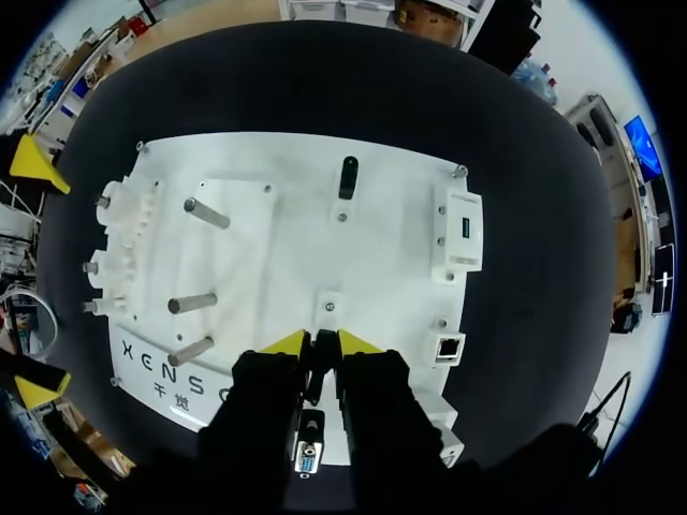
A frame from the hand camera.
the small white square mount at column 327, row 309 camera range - 13.2 centimetres
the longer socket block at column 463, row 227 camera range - 11.9 centimetres
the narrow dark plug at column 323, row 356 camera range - 9.6 centimetres
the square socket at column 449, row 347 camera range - 11.5 centimetres
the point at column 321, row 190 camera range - 14.2 centimetres
